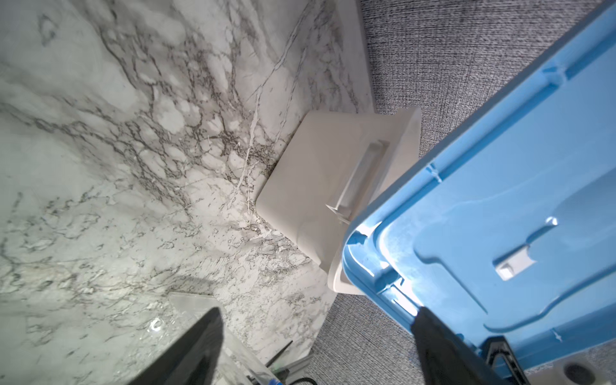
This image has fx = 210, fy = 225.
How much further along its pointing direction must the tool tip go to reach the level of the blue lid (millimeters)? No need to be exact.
The blue lid: 67 millimeters.
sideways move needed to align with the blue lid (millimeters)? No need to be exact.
I'd say 126 millimeters to the right.
